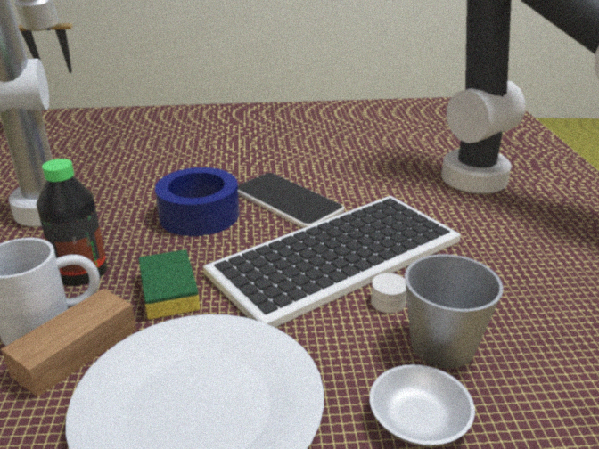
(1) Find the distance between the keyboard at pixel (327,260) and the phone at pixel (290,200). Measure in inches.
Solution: 6.7 in
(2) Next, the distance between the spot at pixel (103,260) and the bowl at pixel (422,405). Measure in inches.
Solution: 15.8 in
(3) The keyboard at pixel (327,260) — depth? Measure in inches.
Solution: 27.7 in
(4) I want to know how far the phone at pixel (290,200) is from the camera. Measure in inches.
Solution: 33.4 in
